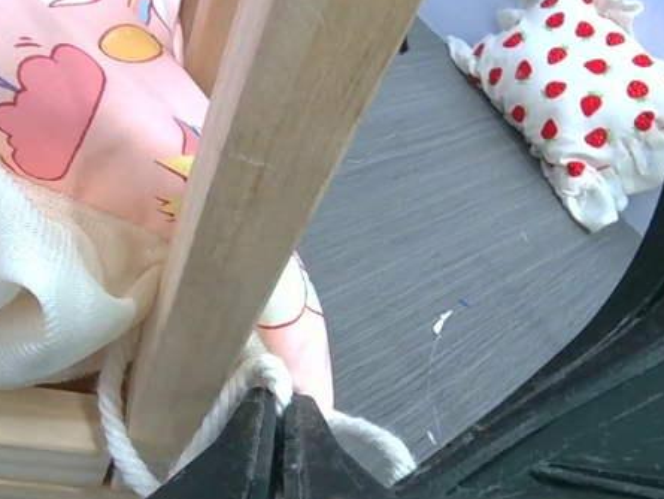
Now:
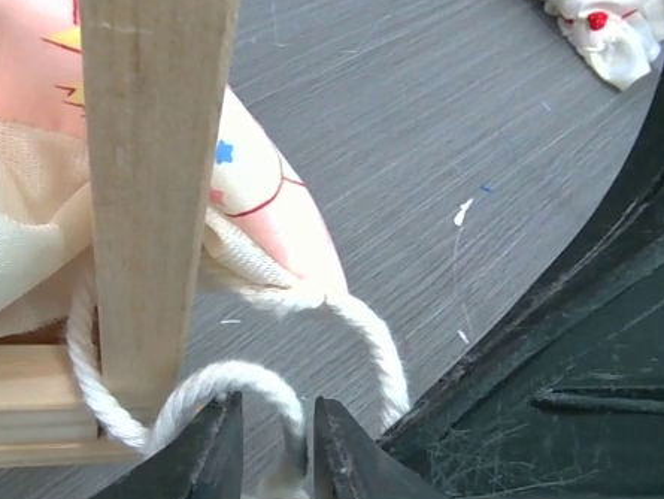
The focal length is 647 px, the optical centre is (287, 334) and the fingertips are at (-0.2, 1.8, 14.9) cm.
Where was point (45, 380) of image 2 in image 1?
[70, 425]
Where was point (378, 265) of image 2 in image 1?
[360, 360]
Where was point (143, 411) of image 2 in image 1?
[158, 466]
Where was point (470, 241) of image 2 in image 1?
[446, 349]
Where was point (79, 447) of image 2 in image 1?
[79, 492]
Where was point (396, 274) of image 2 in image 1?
[375, 370]
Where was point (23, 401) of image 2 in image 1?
[47, 441]
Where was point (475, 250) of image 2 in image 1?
[449, 358]
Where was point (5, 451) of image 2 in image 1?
[10, 486]
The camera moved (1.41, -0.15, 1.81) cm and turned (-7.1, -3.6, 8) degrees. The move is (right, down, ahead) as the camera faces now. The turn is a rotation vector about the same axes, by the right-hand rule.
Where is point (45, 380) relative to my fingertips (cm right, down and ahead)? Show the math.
In image 1: (70, 425)
Lens distortion: small
Corrected for the turn = (70, 425) rotated by (7.1, 3.6, -8) degrees = (125, 369)
Disparity in x = 125 − 45 = 80 px
Pixels from centre = 125 − 287 = -162 px
Depth = (focal length × move right − pixels from centre × move ahead) ÷ disparity = (647 × 1.41 − (-162) × 1.81) ÷ 80 = (912.27 − (-293.22)) ÷ 80 = 1205.49 ÷ 80 = 15.1 cm
Right of the camera = (x − centre x) × depth ÷ focal length = (45 − 287) × 15.1 ÷ 647 = -5.6 cm
Down from the camera = (y − centre y) × depth ÷ focal length = (380 − 334) × 15.1 ÷ 647 = 1.1 cm
From the fingertips = (right, down, depth) − fingertips = (-5.6, 1.1, 15.1) − (-0.2, 1.8, 14.9) = (-5.4, -0.7, 0.2) cm
Between the fingers? no
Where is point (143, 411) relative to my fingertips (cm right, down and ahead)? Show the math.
In image 1: (158, 466)
Lens distortion: small
Corrected for the turn = (158, 466) rotated by (7.1, 3.6, -8) degrees = (215, 397)
Disparity in x = 215 − 143 = 72 px
Pixels from centre = 215 − 287 = -72 px
Depth = (focal length × move right − pixels from centre × move ahead) ÷ disparity = (647 × 1.41 − (-72) × 1.81) ÷ 72 = (912.27 − (-130.32)) ÷ 72 = 1042.59 ÷ 72 = 14.5 cm
Right of the camera = (x − centre x) × depth ÷ focal length = (143 − 287) × 14.5 ÷ 647 = -3.2 cm
Down from the camera = (y − centre y) × depth ÷ focal length = (411 − 334) × 14.5 ÷ 647 = 1.7 cm
From the fingertips = (right, down, depth) − fingertips = (-3.2, 1.7, 14.5) − (-0.2, 1.8, 14.9) = (-3.0, -0.1, -0.4) cm
Between the fingers? maybe
